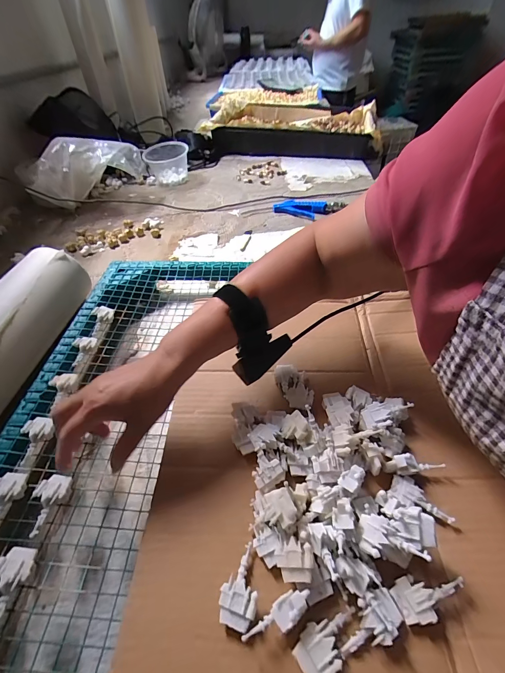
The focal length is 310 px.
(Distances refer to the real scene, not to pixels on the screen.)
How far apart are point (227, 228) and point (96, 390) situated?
62.1 cm

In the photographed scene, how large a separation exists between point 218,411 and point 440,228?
0.926 ft

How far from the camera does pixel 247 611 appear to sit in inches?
9.12

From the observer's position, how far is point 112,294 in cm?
52.1

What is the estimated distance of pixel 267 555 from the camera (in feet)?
0.848

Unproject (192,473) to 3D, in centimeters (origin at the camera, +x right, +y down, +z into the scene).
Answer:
(-6.3, 14.4, 32.3)

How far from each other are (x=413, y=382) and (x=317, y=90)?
1959 millimetres

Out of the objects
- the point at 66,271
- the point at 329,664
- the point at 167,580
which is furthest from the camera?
the point at 66,271

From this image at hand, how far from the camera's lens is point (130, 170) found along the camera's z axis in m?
0.869

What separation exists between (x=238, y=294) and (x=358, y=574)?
0.258 meters

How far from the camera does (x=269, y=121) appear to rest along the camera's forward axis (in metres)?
1.228

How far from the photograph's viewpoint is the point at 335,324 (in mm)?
443

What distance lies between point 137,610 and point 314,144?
4.200ft

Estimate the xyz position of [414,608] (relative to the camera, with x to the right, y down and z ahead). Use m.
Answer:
(0.122, 0.205, 0.231)

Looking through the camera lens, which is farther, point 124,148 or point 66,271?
point 124,148

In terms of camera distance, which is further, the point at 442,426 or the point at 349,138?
the point at 349,138

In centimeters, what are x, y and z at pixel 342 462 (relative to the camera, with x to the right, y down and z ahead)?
(8.8, 12.3, 30.1)

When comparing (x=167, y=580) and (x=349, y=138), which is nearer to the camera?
(x=167, y=580)

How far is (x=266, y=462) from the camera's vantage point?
0.976 feet

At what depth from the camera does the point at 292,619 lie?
0.219 m

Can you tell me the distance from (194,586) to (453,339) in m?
0.285

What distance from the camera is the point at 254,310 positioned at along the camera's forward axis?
1.042ft

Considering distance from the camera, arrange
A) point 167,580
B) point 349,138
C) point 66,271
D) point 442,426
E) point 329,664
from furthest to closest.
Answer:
point 349,138
point 66,271
point 442,426
point 167,580
point 329,664
